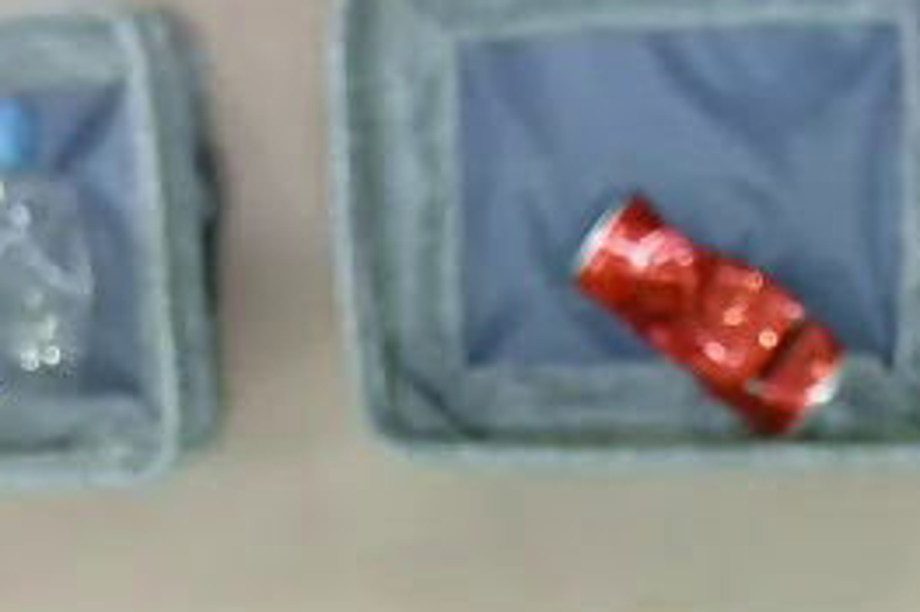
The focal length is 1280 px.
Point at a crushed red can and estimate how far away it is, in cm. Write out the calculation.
Location: (708, 309)
Endpoints: (598, 221), (822, 400)
Size in the image = √((822 − 598)² + (400 − 221)²) = 287 px
Actual size ≈ 12.6 cm
Depth = focal length × actual size ÷ size in the image = 1280 × 12.6 ÷ 287 = 56.2 cm
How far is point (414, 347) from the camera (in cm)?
59.8
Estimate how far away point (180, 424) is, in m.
0.564
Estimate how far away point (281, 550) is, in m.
0.642
